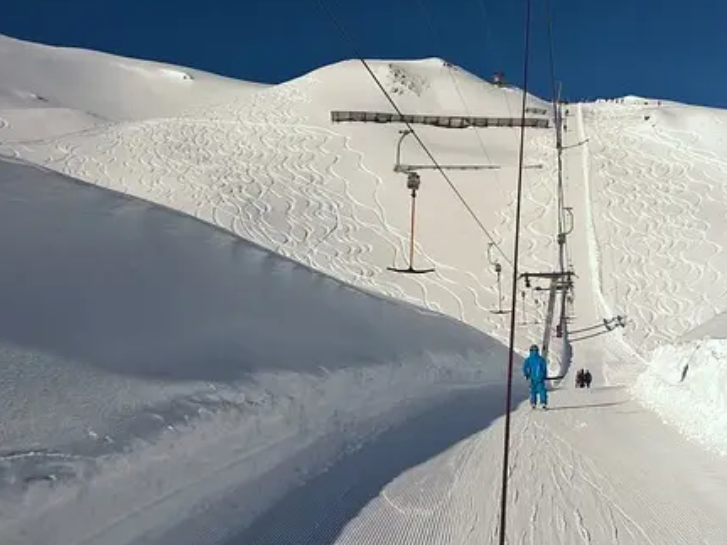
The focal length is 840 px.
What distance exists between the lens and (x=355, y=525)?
24.9 ft

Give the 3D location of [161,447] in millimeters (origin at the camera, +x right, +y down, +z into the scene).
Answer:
(-1764, 1549, 7886)

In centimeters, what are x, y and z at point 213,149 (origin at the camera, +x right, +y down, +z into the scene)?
(-1035, -873, 6059)

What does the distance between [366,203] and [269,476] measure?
42.1 meters

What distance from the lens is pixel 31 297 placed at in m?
9.47

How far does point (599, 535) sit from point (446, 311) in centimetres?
3270

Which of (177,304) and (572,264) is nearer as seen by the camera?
(177,304)

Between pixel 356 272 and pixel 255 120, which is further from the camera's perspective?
pixel 255 120

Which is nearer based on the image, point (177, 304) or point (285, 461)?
point (285, 461)

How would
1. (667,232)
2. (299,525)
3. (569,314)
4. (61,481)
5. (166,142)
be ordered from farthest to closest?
(166,142)
(667,232)
(569,314)
(299,525)
(61,481)

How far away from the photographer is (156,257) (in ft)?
41.1

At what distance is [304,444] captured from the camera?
436 inches

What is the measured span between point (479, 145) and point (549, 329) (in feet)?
93.5

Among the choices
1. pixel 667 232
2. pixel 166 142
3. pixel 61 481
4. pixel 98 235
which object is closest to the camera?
pixel 61 481

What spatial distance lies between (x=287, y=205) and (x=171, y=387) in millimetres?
41490

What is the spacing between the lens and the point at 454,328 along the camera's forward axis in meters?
27.2

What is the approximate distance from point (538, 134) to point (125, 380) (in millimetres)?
56865

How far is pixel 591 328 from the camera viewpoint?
37.5 m

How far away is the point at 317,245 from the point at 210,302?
3257 cm

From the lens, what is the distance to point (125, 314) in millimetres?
10585

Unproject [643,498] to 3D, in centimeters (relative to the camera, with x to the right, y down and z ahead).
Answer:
(283, 228, 830)

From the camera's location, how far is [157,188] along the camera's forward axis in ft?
174

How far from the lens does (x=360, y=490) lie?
897cm
